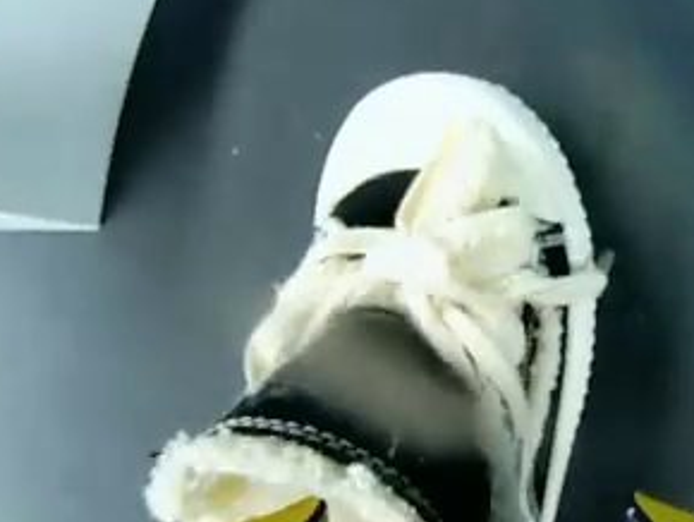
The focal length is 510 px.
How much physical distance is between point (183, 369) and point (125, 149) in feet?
0.45

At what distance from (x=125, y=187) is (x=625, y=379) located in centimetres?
28.2

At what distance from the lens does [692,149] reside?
16.4 cm

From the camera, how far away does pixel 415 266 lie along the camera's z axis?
0.399 ft

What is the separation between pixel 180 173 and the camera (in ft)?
0.87

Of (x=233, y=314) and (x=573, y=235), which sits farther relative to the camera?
(x=233, y=314)

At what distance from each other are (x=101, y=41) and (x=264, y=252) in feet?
0.59

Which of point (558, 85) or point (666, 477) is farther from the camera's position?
point (558, 85)

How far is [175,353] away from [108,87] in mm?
168

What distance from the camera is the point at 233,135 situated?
0.830 feet

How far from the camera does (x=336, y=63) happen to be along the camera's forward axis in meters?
0.23

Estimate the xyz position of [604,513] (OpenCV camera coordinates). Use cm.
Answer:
(9.8, 10.0, 16.4)

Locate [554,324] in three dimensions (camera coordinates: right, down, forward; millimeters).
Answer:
(58, 18, 134)

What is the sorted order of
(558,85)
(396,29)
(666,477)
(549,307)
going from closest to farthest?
(549,307) < (666,477) < (558,85) < (396,29)

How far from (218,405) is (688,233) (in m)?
0.23

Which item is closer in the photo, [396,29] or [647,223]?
[647,223]

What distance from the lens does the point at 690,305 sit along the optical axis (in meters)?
0.16

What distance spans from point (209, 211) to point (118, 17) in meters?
0.15

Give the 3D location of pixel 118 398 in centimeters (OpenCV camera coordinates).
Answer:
(-14.1, 7.5, 27.6)

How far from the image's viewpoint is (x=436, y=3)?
0.707ft

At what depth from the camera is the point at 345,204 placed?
0.525ft

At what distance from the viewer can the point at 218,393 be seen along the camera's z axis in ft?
0.80

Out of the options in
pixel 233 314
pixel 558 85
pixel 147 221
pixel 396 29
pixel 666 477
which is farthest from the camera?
pixel 147 221
